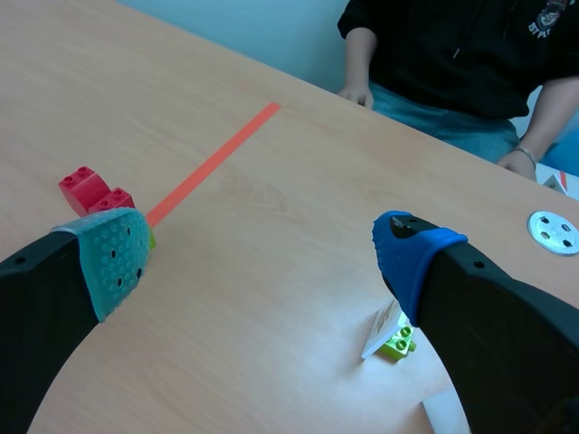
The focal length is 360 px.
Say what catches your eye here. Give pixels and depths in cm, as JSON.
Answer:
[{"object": "sprig card", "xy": [384, 330], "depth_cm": 32.8}]

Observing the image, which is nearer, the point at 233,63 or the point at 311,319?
the point at 311,319

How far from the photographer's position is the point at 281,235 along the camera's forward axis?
1.467 ft

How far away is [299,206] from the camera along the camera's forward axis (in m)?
0.479

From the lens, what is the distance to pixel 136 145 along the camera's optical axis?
51.0 centimetres

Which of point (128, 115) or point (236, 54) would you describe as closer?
point (128, 115)

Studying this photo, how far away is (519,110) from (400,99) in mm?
282

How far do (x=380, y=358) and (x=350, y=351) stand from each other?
0.105ft

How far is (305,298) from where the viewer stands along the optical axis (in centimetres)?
39.9

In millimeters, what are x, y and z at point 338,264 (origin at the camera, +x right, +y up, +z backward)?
(53, -60, -431)

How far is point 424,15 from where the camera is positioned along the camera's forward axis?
0.754 meters

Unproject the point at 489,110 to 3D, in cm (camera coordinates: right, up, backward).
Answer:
(46.0, 24.7, -82.8)

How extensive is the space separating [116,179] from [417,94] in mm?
706

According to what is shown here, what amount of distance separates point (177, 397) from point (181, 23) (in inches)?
45.18

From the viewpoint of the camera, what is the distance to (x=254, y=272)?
1.350 feet

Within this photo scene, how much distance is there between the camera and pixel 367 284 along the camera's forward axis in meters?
0.420

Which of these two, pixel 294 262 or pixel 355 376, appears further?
pixel 294 262

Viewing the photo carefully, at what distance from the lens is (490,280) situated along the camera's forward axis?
0.076 m
